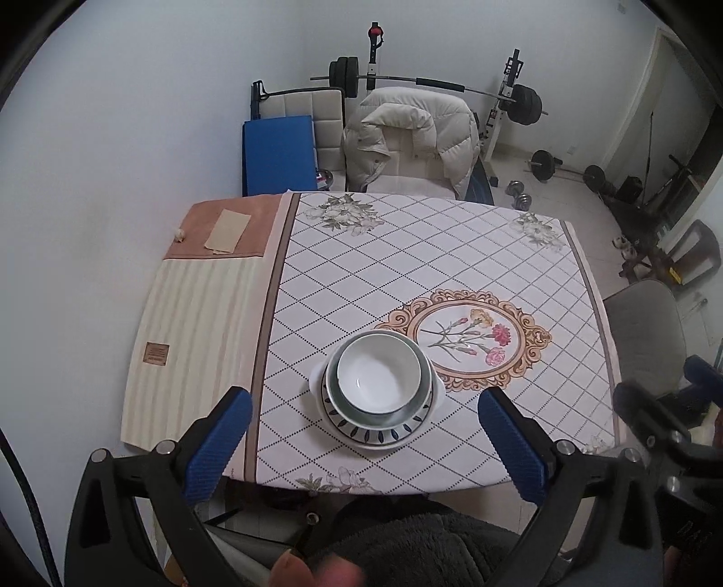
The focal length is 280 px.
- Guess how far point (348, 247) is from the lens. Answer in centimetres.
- 61.1 centimetres
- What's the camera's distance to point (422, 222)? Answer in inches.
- 25.7 inches
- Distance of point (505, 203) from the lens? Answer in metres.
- 1.730 metres
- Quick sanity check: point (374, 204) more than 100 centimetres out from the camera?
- no
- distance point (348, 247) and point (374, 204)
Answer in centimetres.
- 16.0 centimetres
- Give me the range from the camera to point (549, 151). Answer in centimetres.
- 196.9 centimetres
